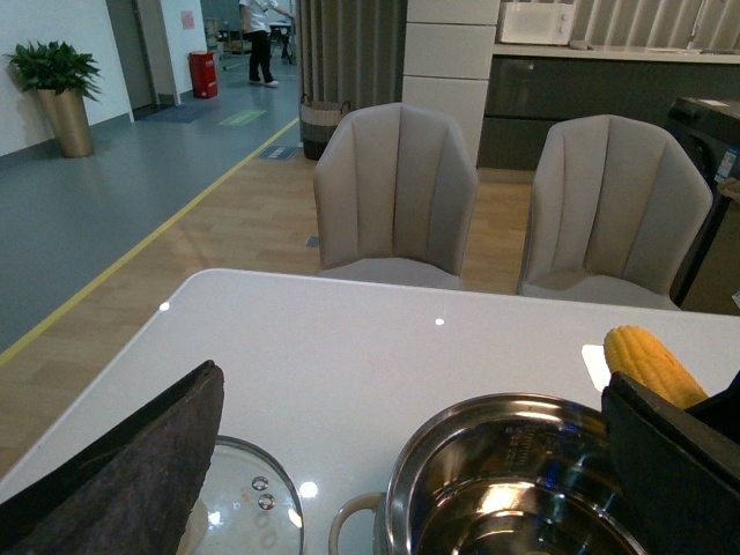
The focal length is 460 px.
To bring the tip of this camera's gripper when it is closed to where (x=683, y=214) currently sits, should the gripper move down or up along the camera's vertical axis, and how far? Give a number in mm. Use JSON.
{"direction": "up", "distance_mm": 211}

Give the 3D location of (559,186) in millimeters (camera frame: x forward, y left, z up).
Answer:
(1296, -535, 275)

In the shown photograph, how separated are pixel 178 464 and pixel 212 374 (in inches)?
0.73

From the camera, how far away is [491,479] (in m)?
0.401

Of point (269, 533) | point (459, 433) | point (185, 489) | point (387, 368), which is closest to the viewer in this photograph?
point (185, 489)

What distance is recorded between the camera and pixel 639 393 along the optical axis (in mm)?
90

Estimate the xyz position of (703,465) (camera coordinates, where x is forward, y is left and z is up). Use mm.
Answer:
(73, -53, -29)

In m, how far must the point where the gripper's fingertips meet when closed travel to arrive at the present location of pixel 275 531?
0.407

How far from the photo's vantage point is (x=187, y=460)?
0.085 meters

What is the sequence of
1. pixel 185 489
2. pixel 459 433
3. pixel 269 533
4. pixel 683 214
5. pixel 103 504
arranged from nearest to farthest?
pixel 103 504
pixel 185 489
pixel 459 433
pixel 269 533
pixel 683 214

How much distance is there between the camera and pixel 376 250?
1.529 meters

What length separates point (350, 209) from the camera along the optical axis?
56.49 inches

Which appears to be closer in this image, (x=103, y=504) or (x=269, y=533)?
(x=103, y=504)

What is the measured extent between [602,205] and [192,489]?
4.823 ft

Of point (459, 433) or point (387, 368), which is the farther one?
point (387, 368)

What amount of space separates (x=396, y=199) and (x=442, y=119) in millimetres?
274

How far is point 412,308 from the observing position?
76.8cm

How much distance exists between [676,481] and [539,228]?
133.1 cm

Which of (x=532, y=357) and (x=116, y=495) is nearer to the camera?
(x=116, y=495)

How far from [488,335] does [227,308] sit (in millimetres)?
423

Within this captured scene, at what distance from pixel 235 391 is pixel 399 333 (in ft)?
0.838

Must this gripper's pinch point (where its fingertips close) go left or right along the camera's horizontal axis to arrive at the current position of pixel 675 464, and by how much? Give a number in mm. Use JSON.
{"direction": "right", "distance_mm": 44}

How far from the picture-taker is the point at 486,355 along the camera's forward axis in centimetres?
66.8

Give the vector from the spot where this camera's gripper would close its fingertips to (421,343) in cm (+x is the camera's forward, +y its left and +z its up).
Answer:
(58.8, -6.9, -6.7)

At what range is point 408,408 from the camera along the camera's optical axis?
57.7 centimetres

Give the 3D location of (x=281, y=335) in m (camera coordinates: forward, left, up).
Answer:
(0.702, 0.133, -0.078)

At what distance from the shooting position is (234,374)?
628 millimetres
